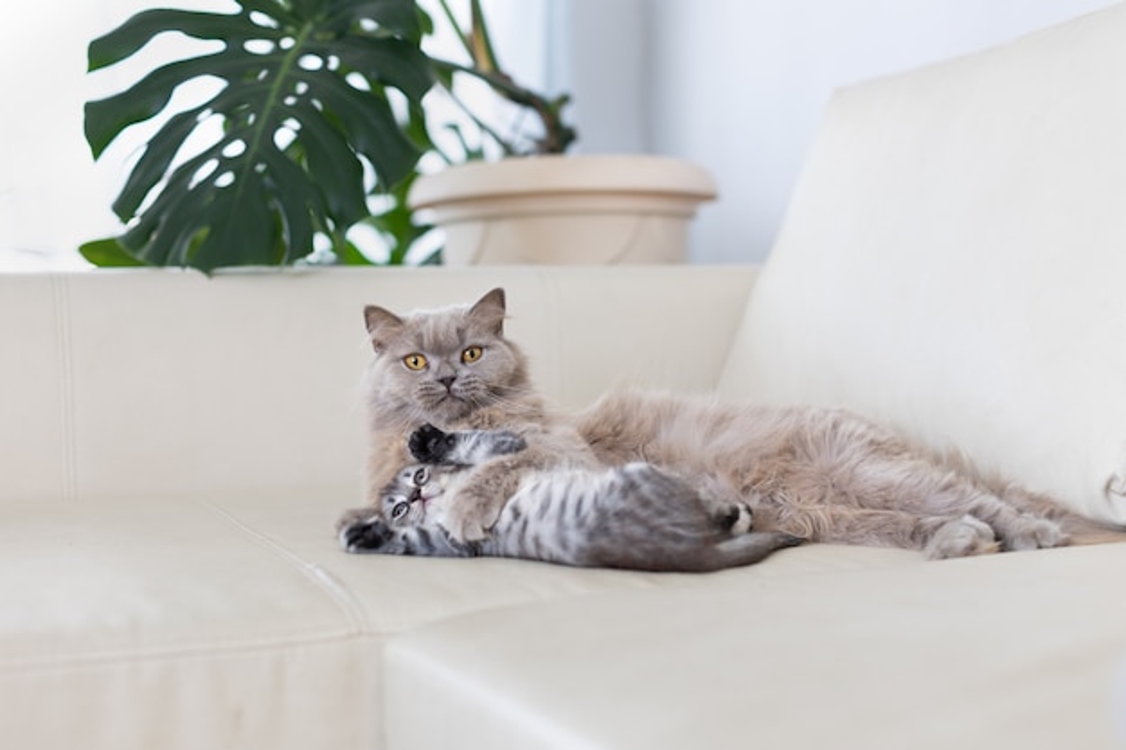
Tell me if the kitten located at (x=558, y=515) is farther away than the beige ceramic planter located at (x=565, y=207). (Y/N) N
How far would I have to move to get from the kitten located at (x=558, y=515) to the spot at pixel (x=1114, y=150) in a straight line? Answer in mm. 495 millimetres
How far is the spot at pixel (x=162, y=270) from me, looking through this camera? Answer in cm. 199.4 centimetres
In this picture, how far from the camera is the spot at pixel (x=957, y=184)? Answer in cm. 177.1 centimetres
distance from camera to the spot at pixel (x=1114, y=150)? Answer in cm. 161.9 centimetres
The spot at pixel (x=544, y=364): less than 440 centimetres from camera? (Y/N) Y
